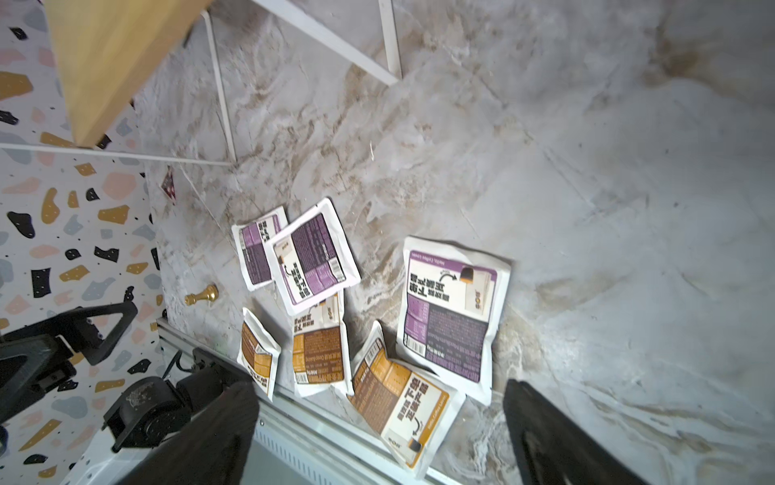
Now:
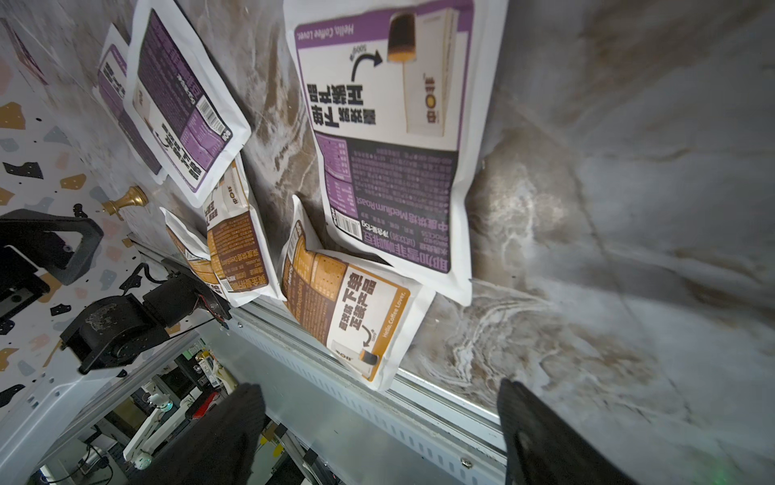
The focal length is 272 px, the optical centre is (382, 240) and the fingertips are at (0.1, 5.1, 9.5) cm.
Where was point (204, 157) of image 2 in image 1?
[317, 287]
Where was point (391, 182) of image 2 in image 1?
[452, 328]
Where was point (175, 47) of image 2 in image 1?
[327, 232]
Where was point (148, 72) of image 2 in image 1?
[300, 236]
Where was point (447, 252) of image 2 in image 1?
[479, 370]
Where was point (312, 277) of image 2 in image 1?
[386, 377]
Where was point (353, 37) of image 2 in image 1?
[443, 266]
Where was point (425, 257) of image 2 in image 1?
[465, 371]
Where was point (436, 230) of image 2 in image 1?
[475, 357]
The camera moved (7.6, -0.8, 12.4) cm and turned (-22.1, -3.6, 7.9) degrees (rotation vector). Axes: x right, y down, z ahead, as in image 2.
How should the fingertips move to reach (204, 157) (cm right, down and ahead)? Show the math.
Match in image 1: (317, 287)
Lens distortion: small
Corrected for the turn = (317, 287) rotated by (22.1, 3.6, -7.9) degrees = (335, 188)
Parallax in x = 335 - 204 = 131 px
Pixels from centre = 335 - 382 = -47 px
Depth = (focal length * move right - pixels from centre * move ahead) / parallax = (272 * 7.6 - (-47) * 12.4) / 131 = (2067.2 - (-582.8)) / 131 = 2650 / 131 = 20.2 cm
Right of the camera: about -13.3 cm
Down from the camera: about -5.7 cm
Offset = (right, down, depth) - fingertips = (-13.3, -5.7, 20.2) - (0.1, 5.1, 9.5) = (-13.4, -10.8, 10.7) cm
Is that point where the fingertips would close? no
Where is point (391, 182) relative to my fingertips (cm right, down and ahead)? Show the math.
Match in image 1: (452, 328)
Lens distortion: small
Corrected for the turn = (452, 328) rotated by (22.1, 3.6, -7.9) degrees = (472, 210)
Parallax in x = 472 - 391 = 81 px
Pixels from centre = 472 - 382 = 90 px
Depth = (focal length * move right - pixels from centre * move ahead) / parallax = (272 * 7.6 - 90 * 12.4) / 81 = (2067.2 - 1116) / 81 = 951.2 / 81 = 11.7 cm
Right of the camera = (x - centre x) * depth / focal length = (391 - 382) * 11.7 / 272 = 0.4 cm
Down from the camera = (y - centre y) * depth / focal length = (182 - 240) * 11.7 / 272 = -2.5 cm
Offset = (right, down, depth) - fingertips = (0.4, -2.5, 11.7) - (0.1, 5.1, 9.5) = (0.3, -7.6, 2.2) cm
Is that point where the fingertips would close? no
